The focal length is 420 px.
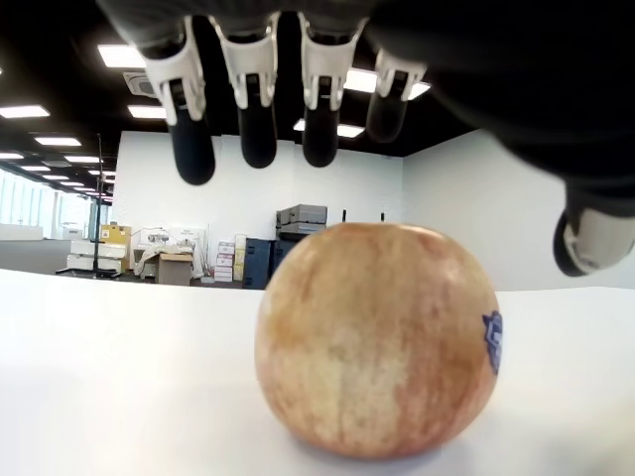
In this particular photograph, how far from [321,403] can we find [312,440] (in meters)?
0.016

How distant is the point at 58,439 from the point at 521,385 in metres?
0.194

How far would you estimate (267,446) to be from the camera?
11.6 centimetres

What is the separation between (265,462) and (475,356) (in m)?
0.066

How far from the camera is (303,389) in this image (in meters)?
0.097

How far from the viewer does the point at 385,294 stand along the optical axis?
98 millimetres

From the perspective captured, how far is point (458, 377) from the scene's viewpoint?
97mm

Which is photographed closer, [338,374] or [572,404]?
[338,374]

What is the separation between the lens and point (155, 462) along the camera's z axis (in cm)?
9.5

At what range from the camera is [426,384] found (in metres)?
0.094

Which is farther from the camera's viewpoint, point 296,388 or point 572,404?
point 572,404

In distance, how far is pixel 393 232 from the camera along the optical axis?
0.108 meters

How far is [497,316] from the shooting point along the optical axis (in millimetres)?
107

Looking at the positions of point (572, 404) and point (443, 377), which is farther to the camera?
point (572, 404)

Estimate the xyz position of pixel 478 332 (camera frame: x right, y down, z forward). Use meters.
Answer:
(0.043, 0.025, 0.101)

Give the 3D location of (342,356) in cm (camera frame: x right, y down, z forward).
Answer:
(0.6, 2.7, 9.4)

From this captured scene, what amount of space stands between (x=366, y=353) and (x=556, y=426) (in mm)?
92

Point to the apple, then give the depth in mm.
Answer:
[377, 340], 94 mm

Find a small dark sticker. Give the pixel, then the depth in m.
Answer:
[493,342], 0.104 m
